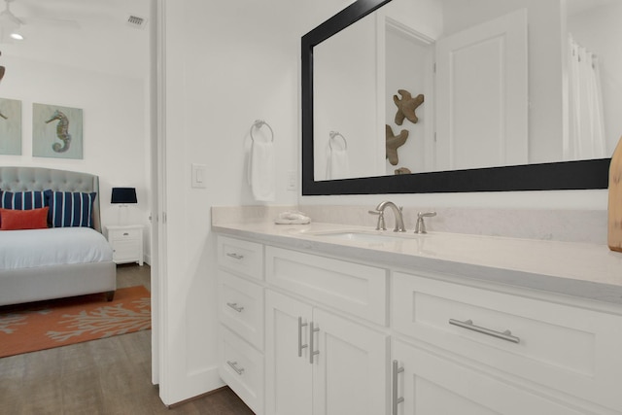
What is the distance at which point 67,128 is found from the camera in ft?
15.5

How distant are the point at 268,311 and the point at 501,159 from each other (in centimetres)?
102

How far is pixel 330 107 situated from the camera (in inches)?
80.7

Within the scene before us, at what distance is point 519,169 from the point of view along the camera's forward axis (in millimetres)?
1208

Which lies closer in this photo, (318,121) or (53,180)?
(318,121)

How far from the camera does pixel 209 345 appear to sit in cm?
183

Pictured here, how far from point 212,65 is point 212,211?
2.46 feet

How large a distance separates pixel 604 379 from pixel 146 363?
2.24m

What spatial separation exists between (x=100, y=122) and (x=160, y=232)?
4.13 meters

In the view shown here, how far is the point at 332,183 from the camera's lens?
2.01m

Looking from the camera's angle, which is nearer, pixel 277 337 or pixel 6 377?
pixel 277 337

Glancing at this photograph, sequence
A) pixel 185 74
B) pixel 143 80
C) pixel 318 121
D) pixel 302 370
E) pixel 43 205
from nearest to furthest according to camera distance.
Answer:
1. pixel 302 370
2. pixel 185 74
3. pixel 318 121
4. pixel 43 205
5. pixel 143 80

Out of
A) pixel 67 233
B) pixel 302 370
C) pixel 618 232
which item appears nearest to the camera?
pixel 618 232

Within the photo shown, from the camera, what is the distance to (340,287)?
1.08 meters

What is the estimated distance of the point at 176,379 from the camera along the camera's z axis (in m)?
1.73

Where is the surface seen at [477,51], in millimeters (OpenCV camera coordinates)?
(620, -582, 1336)

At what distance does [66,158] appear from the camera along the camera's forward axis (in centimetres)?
475

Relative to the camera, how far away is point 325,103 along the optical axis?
81.8 inches

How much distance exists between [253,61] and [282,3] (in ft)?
1.42

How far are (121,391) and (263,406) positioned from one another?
2.98 feet

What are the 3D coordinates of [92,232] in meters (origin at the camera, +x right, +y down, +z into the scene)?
(-2.27, 0.26, 3.74)

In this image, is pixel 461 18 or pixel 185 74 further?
pixel 185 74

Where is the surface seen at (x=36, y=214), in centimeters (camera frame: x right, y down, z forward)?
(-313, 8, 409)
